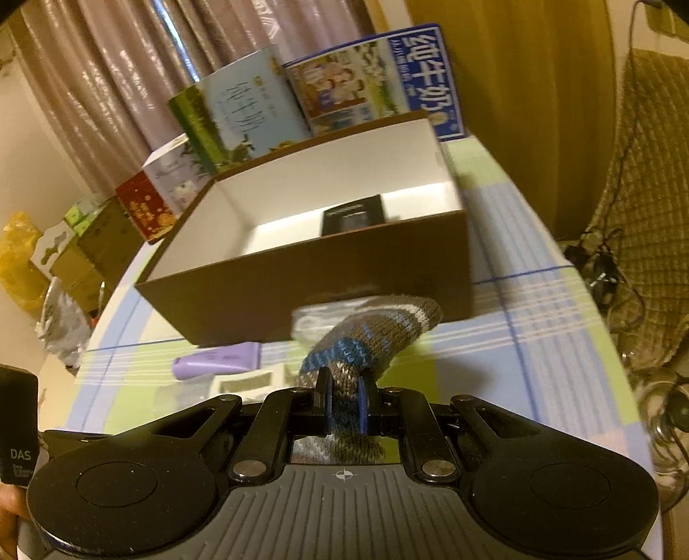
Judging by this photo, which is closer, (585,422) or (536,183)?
(585,422)

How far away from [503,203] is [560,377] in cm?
24.7

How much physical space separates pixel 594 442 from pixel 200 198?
54.6 centimetres

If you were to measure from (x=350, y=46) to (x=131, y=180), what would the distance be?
529mm

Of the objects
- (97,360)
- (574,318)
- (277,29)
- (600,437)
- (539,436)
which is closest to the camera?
(539,436)

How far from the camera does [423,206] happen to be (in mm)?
414

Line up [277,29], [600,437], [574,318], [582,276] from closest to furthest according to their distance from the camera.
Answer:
[600,437], [574,318], [582,276], [277,29]

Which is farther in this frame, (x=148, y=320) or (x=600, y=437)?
(x=148, y=320)

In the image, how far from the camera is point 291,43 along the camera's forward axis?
1.038 metres

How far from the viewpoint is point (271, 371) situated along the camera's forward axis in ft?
0.952

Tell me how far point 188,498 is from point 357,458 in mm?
76

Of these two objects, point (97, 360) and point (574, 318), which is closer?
point (574, 318)

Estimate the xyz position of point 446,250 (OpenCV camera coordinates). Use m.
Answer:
(0.076, -0.035, 0.226)

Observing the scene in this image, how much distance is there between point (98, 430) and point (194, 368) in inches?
8.73

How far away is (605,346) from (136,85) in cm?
188.8

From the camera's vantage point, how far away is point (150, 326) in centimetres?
46.3

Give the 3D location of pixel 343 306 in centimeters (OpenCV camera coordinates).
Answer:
(0.1, 0.7, 27.7)

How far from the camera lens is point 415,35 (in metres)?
0.387

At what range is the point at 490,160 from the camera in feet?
1.461

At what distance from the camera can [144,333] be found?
459mm

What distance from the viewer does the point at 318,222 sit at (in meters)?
0.476

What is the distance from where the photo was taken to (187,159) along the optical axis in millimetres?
536

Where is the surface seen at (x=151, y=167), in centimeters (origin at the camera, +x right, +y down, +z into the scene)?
(-39.3, -26.9, 53.9)
